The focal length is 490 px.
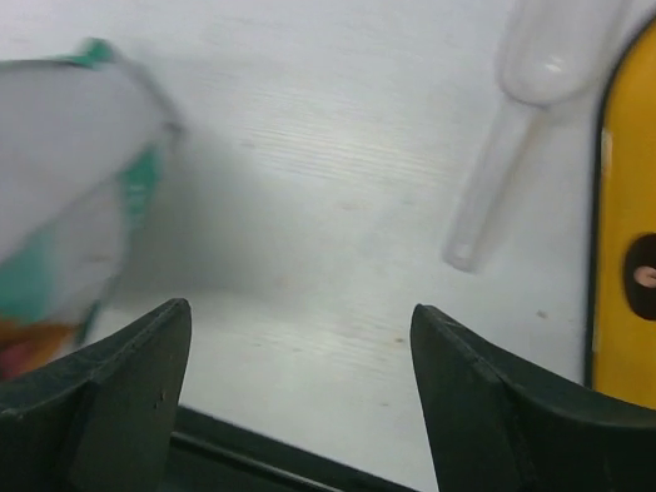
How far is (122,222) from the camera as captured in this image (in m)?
0.290

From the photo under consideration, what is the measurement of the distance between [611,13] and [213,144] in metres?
0.293

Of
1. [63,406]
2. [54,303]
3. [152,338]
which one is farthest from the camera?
[54,303]

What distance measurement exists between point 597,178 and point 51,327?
1.112 feet

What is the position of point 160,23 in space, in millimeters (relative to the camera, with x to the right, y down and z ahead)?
(-137, -182, 397)

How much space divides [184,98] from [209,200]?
0.086 metres

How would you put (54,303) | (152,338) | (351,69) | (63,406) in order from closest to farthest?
1. (63,406)
2. (152,338)
3. (54,303)
4. (351,69)

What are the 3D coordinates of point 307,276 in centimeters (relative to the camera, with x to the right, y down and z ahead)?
(-1.6, 2.3, 38.0)

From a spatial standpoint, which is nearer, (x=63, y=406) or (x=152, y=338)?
(x=63, y=406)

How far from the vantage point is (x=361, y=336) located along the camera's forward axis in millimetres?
373

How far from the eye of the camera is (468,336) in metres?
0.112

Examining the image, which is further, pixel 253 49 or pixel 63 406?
pixel 253 49

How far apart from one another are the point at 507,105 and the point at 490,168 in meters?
0.044

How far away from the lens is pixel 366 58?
1.188 ft

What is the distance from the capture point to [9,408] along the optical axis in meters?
0.065

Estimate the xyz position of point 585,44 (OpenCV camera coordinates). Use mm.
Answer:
(170, -133, 330)

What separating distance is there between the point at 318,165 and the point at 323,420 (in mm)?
196

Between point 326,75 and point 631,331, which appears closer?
point 631,331

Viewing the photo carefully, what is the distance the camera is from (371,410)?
0.374m

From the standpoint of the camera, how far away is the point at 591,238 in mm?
335

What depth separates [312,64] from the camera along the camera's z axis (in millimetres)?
371

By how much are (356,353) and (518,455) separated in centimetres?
30.4

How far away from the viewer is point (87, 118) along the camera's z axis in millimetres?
283
